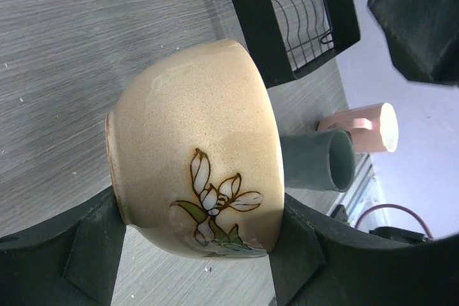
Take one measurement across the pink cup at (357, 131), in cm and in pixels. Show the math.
True size ≈ 7.4 cm
Endpoints: (357, 108), (358, 152)
Size in pixels = √((358 − 357)² + (152 − 108)²) = 44 px
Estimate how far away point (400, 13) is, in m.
0.137
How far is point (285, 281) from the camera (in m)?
0.106
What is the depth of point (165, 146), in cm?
10.1
